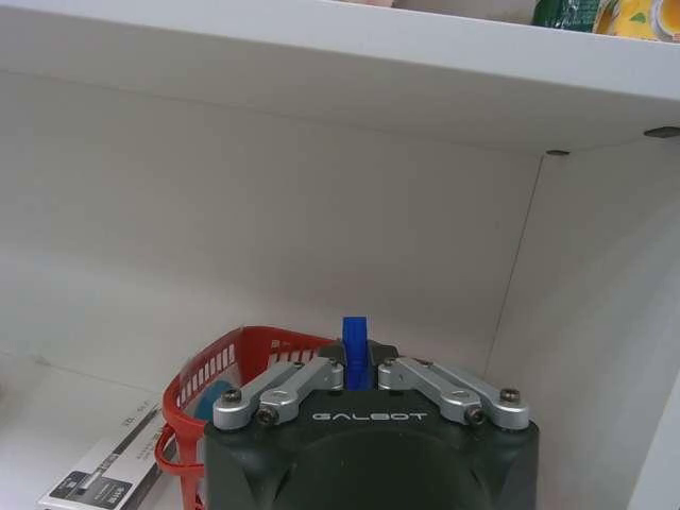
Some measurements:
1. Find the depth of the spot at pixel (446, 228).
Depth: 39.6cm.
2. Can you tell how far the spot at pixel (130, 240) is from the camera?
The depth is 44.9cm.
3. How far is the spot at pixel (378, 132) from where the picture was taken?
Roughly 38.8cm from the viewpoint.
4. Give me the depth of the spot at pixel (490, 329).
Around 40.7cm.
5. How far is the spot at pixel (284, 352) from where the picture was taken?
It's about 42.8cm away.
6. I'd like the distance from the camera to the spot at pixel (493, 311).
40.4cm, roughly.
